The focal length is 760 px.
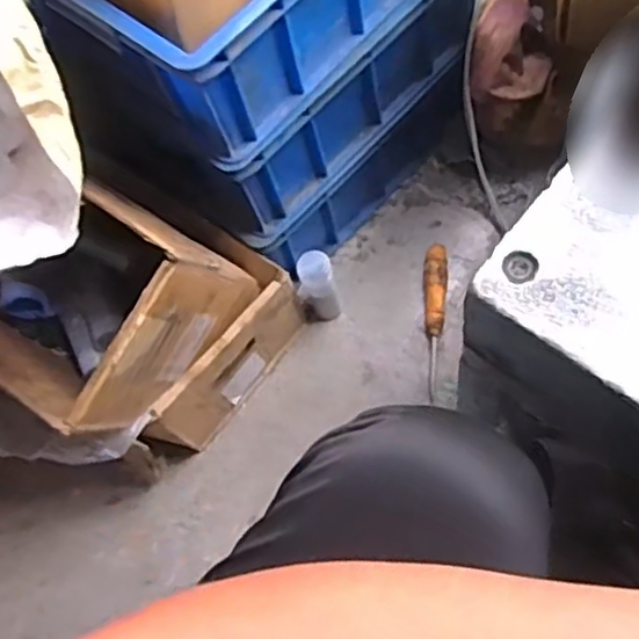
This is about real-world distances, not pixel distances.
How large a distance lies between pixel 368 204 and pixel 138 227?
371mm

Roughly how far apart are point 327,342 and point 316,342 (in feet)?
0.046

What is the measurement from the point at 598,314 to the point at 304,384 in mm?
513

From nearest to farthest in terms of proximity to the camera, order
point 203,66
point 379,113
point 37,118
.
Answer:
point 37,118 < point 203,66 < point 379,113

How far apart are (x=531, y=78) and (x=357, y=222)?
0.289 meters

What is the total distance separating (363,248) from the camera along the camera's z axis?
38.87 inches

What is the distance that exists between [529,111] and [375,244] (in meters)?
0.260

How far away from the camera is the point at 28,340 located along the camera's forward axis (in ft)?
2.962

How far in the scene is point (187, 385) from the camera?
0.822 m

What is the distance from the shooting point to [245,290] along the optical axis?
84.1cm

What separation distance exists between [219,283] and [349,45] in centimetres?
27.2

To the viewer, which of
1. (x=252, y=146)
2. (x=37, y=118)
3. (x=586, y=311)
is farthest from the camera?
(x=252, y=146)

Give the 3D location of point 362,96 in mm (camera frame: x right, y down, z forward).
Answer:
(47, -246, 822)

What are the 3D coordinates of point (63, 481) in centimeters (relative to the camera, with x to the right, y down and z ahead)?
(-28.9, 18.2, 92.2)

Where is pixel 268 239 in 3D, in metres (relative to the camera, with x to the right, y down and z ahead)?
(-0.055, -0.090, 0.849)

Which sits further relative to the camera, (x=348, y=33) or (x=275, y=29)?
(x=348, y=33)

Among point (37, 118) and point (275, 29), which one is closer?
point (37, 118)

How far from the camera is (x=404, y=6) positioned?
2.520ft

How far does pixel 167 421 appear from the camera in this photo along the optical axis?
2.682 feet

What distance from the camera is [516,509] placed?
1.277ft

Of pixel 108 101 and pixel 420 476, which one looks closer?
pixel 420 476

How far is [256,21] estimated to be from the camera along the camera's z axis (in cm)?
61.0

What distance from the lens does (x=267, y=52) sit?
0.656 meters
